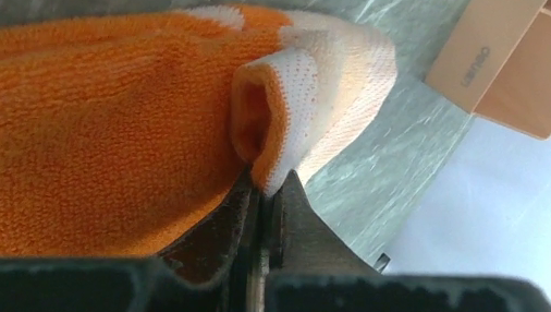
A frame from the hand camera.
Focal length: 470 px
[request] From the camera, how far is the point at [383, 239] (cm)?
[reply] 63 centimetres
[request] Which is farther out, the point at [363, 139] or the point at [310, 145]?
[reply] the point at [363, 139]
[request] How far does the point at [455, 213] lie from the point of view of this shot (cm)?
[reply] 68 centimetres
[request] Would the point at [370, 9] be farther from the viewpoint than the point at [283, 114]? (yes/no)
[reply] yes
